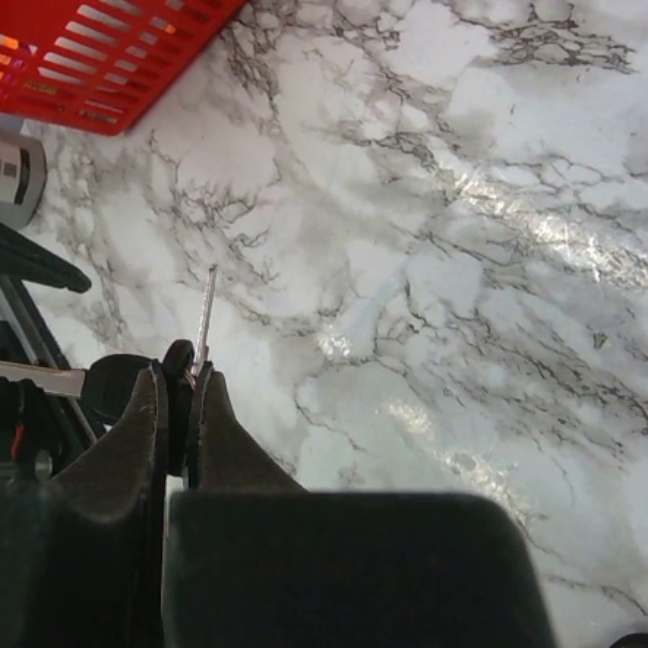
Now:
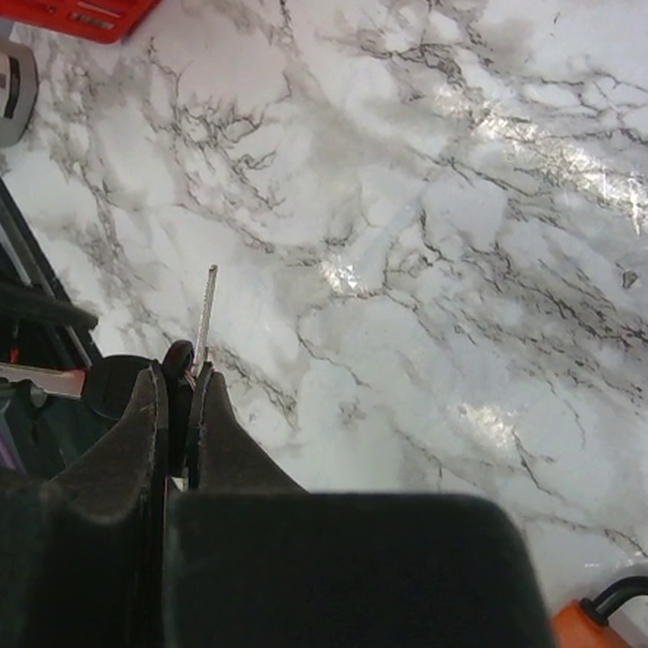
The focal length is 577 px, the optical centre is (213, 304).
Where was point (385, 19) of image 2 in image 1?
[363, 112]
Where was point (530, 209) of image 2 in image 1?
[504, 278]
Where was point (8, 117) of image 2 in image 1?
[17, 203]
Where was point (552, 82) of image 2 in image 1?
[514, 164]
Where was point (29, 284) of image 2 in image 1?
[35, 361]
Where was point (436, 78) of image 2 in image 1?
[411, 162]
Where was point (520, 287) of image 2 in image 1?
[500, 350]
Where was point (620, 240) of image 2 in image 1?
[588, 304]
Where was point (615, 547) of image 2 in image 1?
[613, 605]
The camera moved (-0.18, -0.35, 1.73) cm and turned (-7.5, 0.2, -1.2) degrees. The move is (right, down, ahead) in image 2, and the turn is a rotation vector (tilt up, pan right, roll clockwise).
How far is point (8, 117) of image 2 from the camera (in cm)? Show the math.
In image 1: (17, 203)
Lens distortion: small
Without the rotation = (17, 203) rotated by (7.5, -0.2, 1.2) degrees = (11, 118)
Shift in x = 11 - 8 = 3 px, too small to triangulate
Depth ≈ 56.5 cm
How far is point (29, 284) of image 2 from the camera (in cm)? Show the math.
In image 1: (35, 361)
Lens distortion: small
Without the rotation = (35, 361) rotated by (7.5, -0.2, 1.2) degrees = (33, 282)
Shift in x = 33 - 29 = 4 px, too small to triangulate
Depth ≈ 56.5 cm
